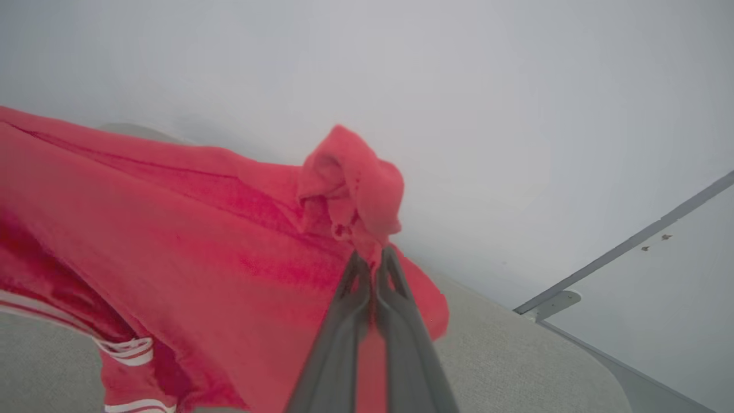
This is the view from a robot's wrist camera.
### Tell me the distance from the viewpoint to the spot at <597, 388>. Answer in millimetres. Answer in JSON.
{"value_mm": 393}

### How far is the spot at <555, 373> from where the picture was taken in millimetres? Answer in JSON.
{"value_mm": 396}

### distance from camera to the spot at <510, 374> in millimetres? Answer in JSON.
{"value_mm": 385}

### What is the Euclidean distance between the spot at <499, 392> and the spot at <510, 374> in millimetres? Answer in JSON.
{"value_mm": 32}

### Tell me the distance between the camera and the spot at <481, 335>. Answer in millimetres. Answer in JSON.
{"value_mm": 411}

### i need the depth for the spot at <531, 351>
Answer in millimetres. Answer in JSON.
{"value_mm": 410}

### Depth of the spot at <547, 381> from the viewer in millimetres? Answer in JSON.
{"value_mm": 387}

### Find the distance between the spot at <499, 392> and the camera. Answer in millimetres. Answer in JSON.
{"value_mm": 368}

